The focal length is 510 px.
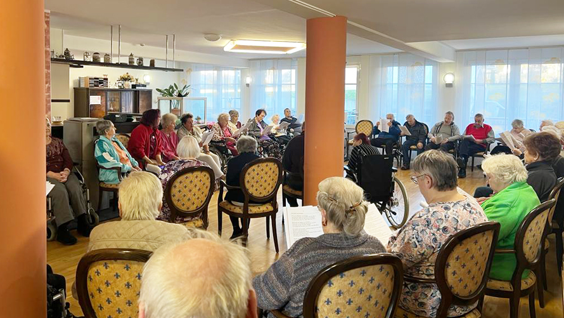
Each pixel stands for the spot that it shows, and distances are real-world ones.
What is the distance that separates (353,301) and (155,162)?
4656 mm

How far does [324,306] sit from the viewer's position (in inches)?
76.2

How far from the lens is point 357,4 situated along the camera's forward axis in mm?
4383

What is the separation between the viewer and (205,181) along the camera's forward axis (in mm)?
4242

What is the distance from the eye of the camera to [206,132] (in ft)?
25.3

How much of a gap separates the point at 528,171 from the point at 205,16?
13.6ft

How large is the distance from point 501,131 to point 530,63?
4.84 ft

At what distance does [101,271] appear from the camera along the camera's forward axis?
6.69 ft

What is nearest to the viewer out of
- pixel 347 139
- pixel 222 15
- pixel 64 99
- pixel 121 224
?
pixel 121 224

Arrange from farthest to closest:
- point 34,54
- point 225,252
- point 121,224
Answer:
1. point 121,224
2. point 34,54
3. point 225,252

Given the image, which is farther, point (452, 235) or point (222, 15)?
point (222, 15)

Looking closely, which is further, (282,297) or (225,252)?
(282,297)

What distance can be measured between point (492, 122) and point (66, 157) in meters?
8.94

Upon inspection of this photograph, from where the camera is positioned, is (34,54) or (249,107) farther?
(249,107)

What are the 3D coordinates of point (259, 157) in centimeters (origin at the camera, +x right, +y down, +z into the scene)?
(-21, -1, 468)

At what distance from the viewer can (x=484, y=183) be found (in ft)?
28.3

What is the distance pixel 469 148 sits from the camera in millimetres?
9948

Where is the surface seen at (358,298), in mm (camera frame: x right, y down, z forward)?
(296, 539, 1972)

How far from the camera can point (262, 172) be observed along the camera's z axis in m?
4.56

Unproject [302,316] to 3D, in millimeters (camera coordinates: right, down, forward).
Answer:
(83, 636, 2055)

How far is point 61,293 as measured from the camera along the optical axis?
92.7 inches

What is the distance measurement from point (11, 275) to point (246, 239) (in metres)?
3.31

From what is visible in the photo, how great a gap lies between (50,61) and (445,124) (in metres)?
7.45
